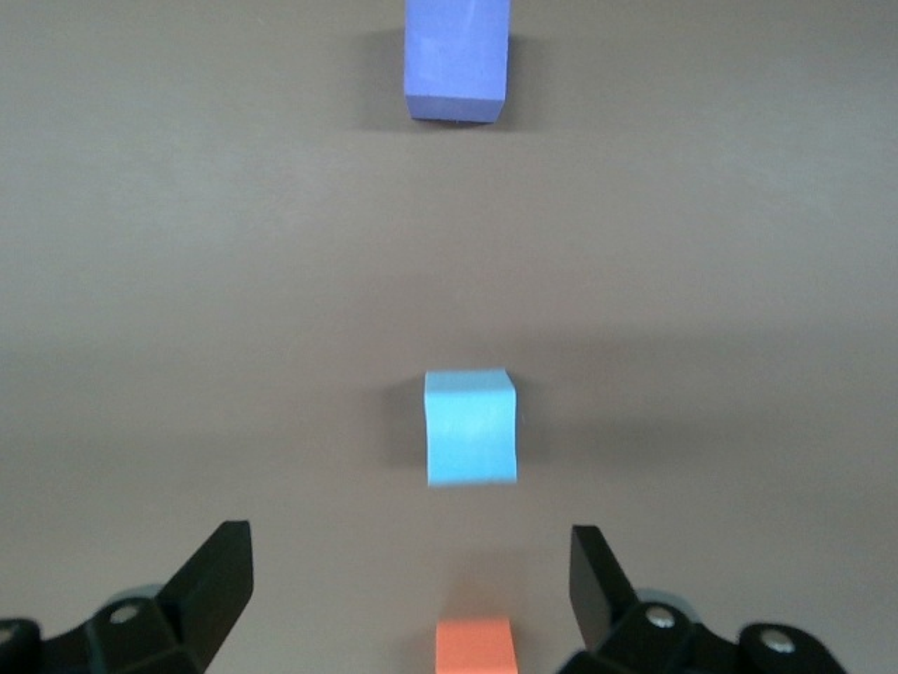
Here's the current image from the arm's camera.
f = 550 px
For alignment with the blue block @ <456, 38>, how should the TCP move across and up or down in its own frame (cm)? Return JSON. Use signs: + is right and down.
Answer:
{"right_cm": 1.5, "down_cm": -21.6}
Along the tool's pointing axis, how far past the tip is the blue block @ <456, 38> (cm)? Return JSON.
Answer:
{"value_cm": 17.7}
